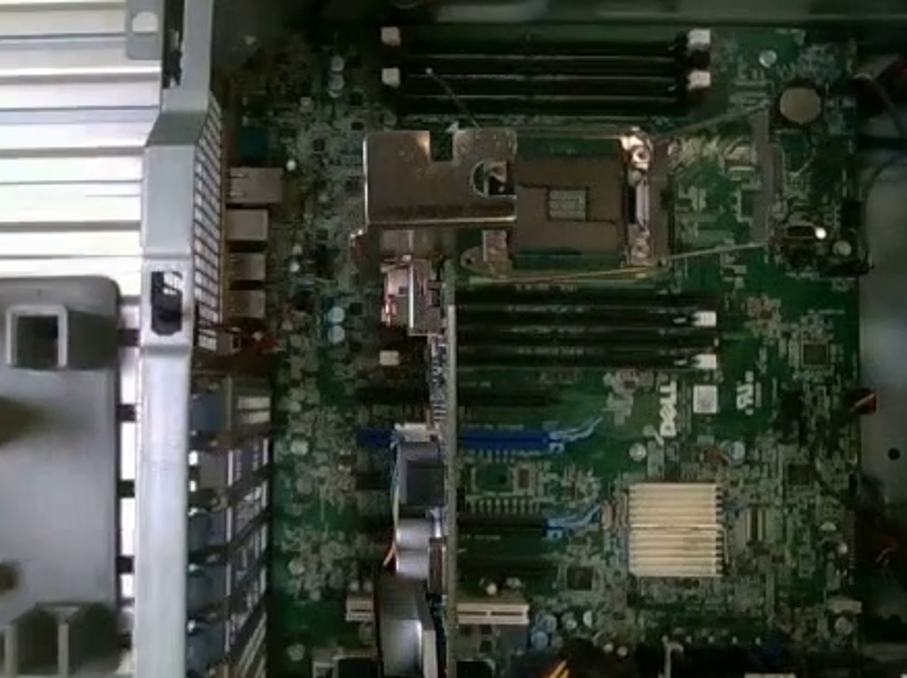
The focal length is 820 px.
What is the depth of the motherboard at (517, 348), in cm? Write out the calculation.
Physical span ≈ 28.5 cm
Opposite edges: (274, 364), (856, 326)
Apparent span = √((856 - 274)² + (364 - 326)²) = 583 px
Distance = focal length × physical span / apparent span = 820 × 28.5 / 583 = 40.1 cm
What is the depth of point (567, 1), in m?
0.39
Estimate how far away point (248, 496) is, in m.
0.35
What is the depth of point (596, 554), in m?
0.40
